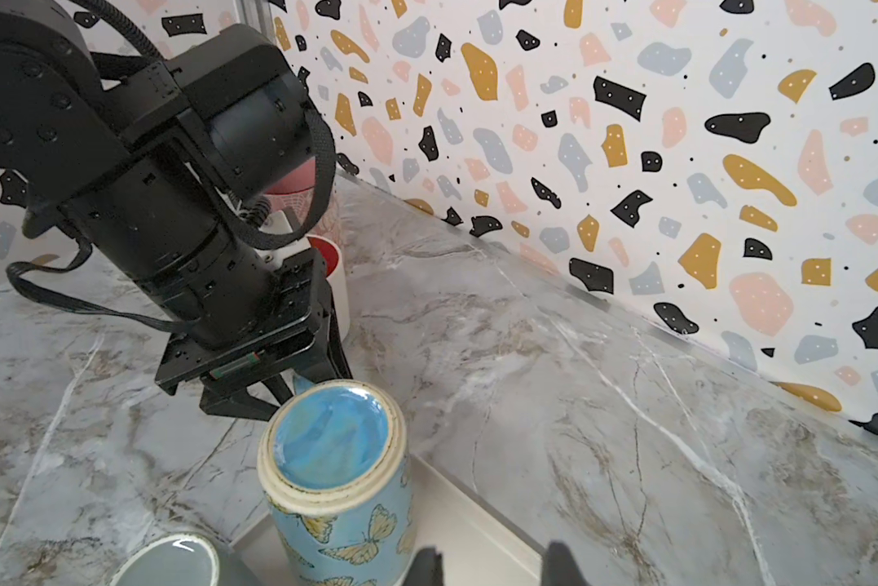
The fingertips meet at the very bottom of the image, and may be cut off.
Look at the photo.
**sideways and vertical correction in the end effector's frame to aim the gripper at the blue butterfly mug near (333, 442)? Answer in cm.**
Left 9.4 centimeters and down 14.1 centimeters.

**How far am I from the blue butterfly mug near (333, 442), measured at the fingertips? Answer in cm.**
~24.5 centimeters.

